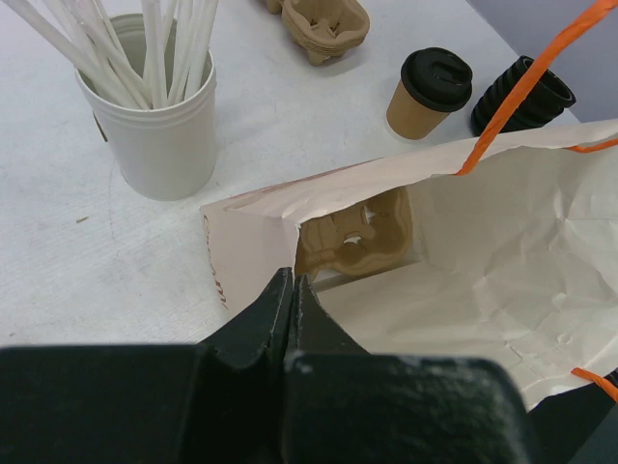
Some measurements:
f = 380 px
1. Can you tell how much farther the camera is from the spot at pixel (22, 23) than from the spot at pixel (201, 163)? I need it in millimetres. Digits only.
70
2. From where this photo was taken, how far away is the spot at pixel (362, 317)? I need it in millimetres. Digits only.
357
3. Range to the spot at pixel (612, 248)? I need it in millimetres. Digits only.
235
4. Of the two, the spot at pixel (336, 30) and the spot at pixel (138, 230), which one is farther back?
spot at pixel (336, 30)
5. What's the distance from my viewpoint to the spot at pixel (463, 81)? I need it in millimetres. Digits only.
437
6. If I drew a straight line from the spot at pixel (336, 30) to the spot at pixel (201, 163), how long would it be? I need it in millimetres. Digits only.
303
